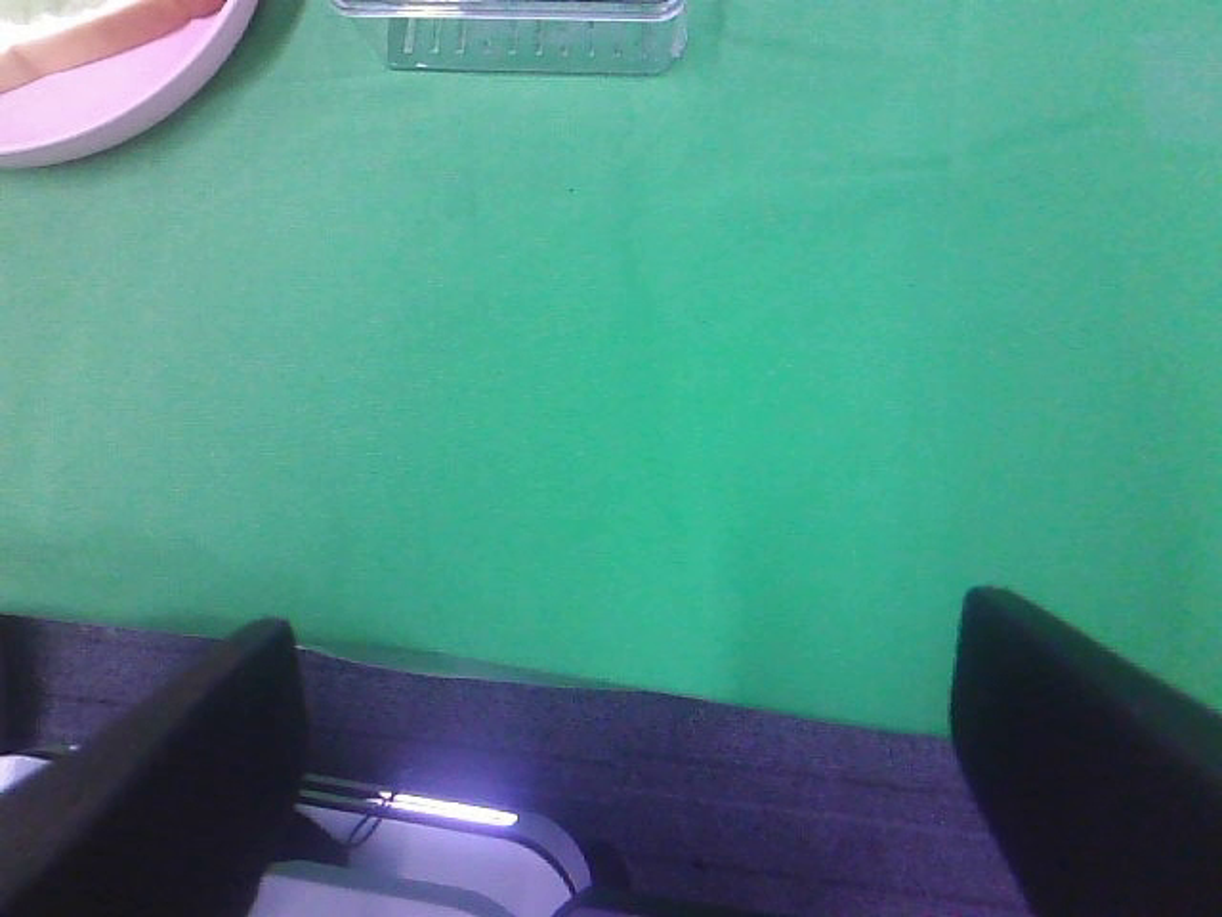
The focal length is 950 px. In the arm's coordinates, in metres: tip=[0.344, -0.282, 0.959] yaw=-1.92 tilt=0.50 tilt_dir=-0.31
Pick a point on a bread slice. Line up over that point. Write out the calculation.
Bread slice: at (48, 37)
Where the gripper would land: (609, 594)
Gap right in the image ≈ -0.225 m
Gap up in the image ≈ 0.219 m
Image right, in the arm's axes = (cos(yaw), sin(yaw)) = (cos(-1.92), sin(-1.92)) = (-0.342, -0.940)
Image up, in the arm's axes = (-sin(yaw), cos(yaw)) = (0.940, -0.342)
Move = gap right × image right + gap up × image up = -0.225 × (-0.342, -0.940) + 0.219 × (0.940, -0.342) = (0.283, 0.137) m
Goal = tip + move = (0.344, -0.282) + (0.283, 0.137) = (0.627, -0.145) m
Distance to move = √(0.283² + 0.137²) = 0.314 m
Lined up before the move (within 0.02 m)? 0.314 ≥ 0.02, so no
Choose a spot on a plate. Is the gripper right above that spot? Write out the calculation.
Plate: at (65, 115)
Where the gripper would land: (609, 594)
Gap right in the image ≈ -0.222 m
Gap up in the image ≈ 0.192 m
Image right, in the arm's axes = (cos(yaw), sin(yaw)) = (cos(-1.92), sin(-1.92)) = (-0.342, -0.940)
Image up, in the arm's axes = (-sin(yaw), cos(yaw)) = (0.940, -0.342)
Move = gap right × image right + gap up × image up = -0.222 × (-0.342, -0.940) + 0.192 × (0.940, -0.342) = (0.256, 0.143) m
Goal = tip + move = (0.344, -0.282) + (0.256, 0.143) = (0.600, -0.139) m
Distance to move = √(0.256² + 0.143²) = 0.293 m
Lined up (within 0.02 m)? 0.293 ≥ 0.02, so no
